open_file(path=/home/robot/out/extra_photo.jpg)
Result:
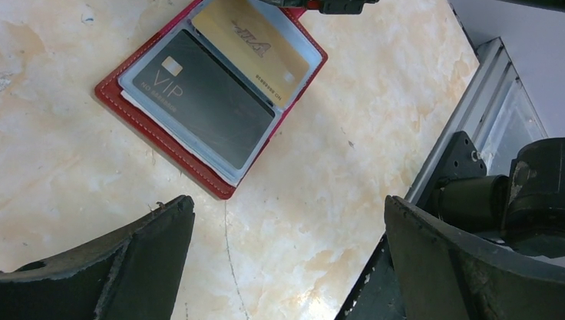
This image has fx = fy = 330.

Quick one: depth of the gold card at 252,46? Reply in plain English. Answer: The distance between the camera and the gold card at 252,46 comes out to 24.3 cm.
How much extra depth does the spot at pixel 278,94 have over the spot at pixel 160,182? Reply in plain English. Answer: Relative to the spot at pixel 160,182, the spot at pixel 278,94 is further back by 4.5 cm.
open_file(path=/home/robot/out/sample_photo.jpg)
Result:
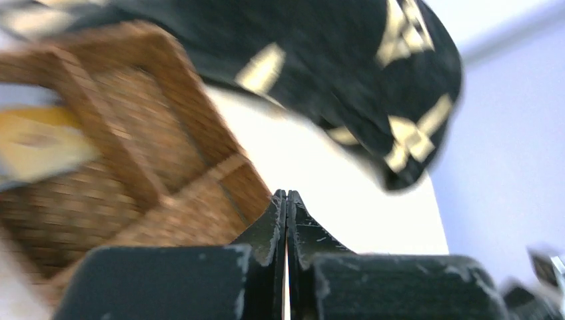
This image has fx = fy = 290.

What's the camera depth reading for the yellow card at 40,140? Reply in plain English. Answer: The yellow card at 40,140 lies at roughly 22.3 cm from the camera.
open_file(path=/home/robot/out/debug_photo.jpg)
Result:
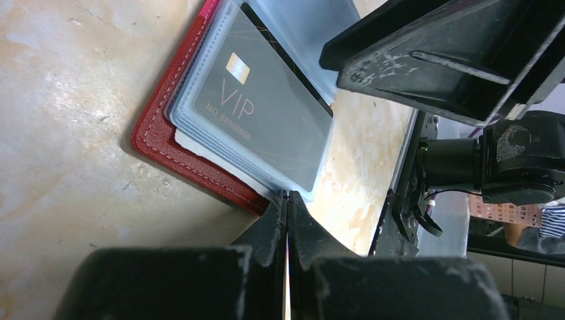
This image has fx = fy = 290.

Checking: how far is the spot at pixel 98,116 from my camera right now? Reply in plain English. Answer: In camera coordinates, the spot at pixel 98,116 has a depth of 8.8 cm.
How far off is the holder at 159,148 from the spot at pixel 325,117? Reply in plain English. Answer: The distance of the spot at pixel 325,117 from the holder at 159,148 is about 10.0 cm.
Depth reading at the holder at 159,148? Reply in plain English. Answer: The holder at 159,148 appears at a camera distance of 9.9 cm.
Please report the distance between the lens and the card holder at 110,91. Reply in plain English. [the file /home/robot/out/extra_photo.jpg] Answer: Along the camera's viewing axis, the card holder at 110,91 is 19.2 cm out.
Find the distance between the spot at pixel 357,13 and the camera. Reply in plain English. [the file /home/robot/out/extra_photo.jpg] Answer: The spot at pixel 357,13 appears at a camera distance of 21.0 cm.
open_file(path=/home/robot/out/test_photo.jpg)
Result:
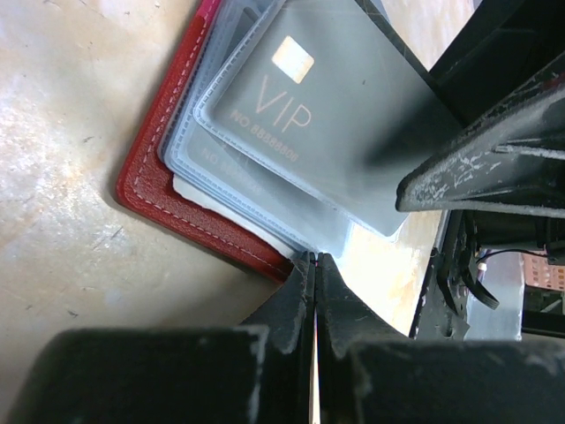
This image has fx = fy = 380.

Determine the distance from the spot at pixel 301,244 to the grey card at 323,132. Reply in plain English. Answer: The real-world distance between the spot at pixel 301,244 and the grey card at 323,132 is approximately 4.2 cm.
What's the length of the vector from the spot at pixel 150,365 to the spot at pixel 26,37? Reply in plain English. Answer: The estimated distance from the spot at pixel 26,37 to the spot at pixel 150,365 is 7.9 cm.
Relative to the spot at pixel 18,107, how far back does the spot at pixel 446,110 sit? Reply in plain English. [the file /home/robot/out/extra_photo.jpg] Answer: The front-to-back separation from the spot at pixel 18,107 back to the spot at pixel 446,110 is 22.4 cm.
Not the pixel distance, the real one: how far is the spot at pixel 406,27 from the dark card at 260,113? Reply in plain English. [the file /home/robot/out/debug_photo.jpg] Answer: The dark card at 260,113 lies at a distance from the spot at pixel 406,27 of about 7.5 cm.
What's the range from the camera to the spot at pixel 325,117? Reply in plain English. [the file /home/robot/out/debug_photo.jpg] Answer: The distance from the camera to the spot at pixel 325,117 is 17.1 cm.
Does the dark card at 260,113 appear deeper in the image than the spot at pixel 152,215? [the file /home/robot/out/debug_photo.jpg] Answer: Yes.
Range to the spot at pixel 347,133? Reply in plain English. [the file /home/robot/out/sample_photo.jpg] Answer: The distance between the lens and the spot at pixel 347,133 is 49.8 cm.
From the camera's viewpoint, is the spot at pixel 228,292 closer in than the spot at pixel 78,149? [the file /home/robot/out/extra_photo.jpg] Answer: No.
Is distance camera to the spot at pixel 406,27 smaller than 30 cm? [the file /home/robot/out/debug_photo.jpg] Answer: Yes.
